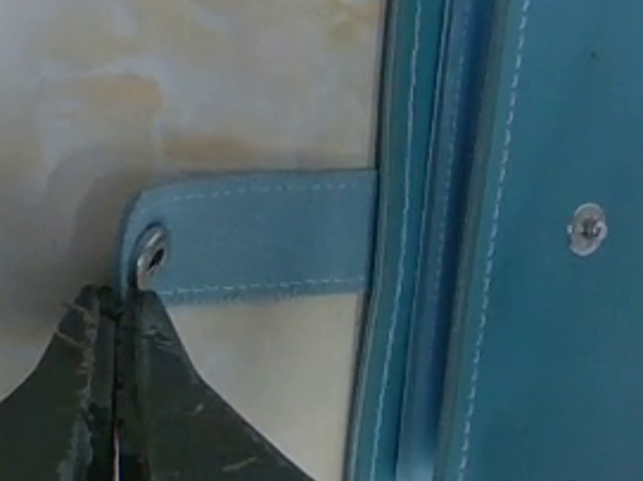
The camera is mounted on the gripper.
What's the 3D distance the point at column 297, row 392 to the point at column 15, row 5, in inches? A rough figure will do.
Roughly 3 inches.

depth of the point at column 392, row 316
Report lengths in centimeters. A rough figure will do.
It's roughly 18 centimeters from the lens.

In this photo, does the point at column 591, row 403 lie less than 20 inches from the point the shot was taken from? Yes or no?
Yes.

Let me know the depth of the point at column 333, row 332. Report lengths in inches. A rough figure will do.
7 inches or so.

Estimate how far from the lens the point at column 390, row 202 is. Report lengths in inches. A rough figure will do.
7 inches from the camera.

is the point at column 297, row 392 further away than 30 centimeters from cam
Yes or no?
No.

